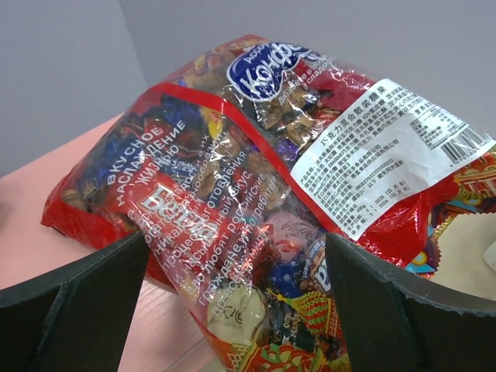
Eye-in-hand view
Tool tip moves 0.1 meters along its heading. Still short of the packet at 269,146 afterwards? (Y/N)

N.

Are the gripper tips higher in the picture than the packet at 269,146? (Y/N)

N.

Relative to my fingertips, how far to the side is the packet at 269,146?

0.7 inches to the right.

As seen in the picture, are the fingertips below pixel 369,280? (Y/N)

N.

